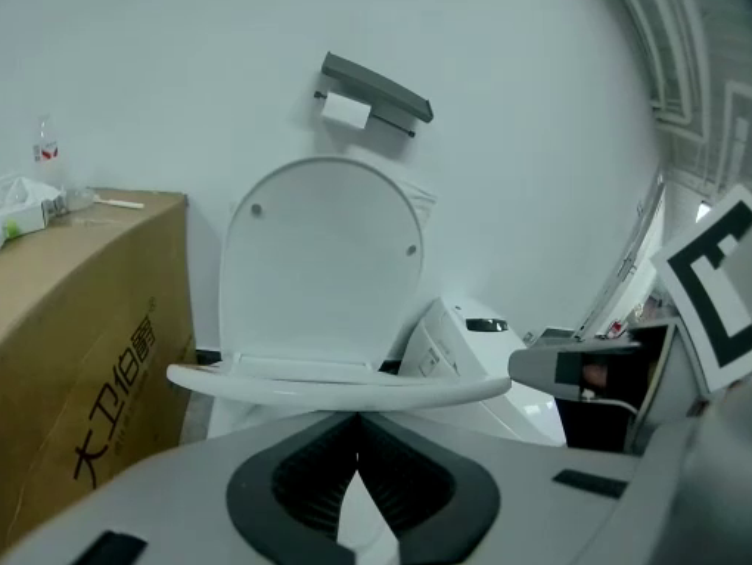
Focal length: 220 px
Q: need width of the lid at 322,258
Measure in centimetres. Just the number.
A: 34.5
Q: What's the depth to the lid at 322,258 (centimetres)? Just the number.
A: 36.2
